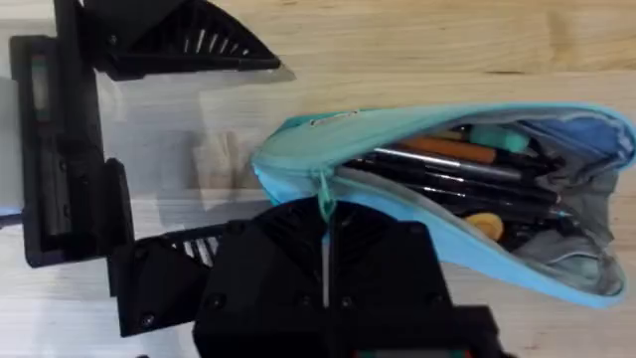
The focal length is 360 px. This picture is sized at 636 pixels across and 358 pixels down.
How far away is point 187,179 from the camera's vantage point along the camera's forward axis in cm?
28.9

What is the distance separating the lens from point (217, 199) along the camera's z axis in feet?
0.944

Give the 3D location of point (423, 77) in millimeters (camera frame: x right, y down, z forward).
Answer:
(79, -75, 282)

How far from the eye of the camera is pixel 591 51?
27.7 cm

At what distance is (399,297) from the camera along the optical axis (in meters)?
0.129

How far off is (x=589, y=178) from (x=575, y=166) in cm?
1.1

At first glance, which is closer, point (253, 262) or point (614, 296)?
point (253, 262)

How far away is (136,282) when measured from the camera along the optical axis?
0.166 meters

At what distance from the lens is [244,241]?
0.520 ft

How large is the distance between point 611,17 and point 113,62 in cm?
34.4

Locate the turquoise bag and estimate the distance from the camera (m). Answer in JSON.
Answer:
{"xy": [556, 260], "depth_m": 0.227}

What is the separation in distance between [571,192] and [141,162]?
1.040ft

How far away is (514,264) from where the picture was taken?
191mm

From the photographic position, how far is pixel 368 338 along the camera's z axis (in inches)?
4.28

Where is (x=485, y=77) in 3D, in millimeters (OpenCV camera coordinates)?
(126, -74, 280)

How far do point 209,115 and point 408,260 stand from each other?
0.673 ft

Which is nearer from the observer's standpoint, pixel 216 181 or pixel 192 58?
pixel 192 58

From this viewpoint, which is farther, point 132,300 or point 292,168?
point 292,168
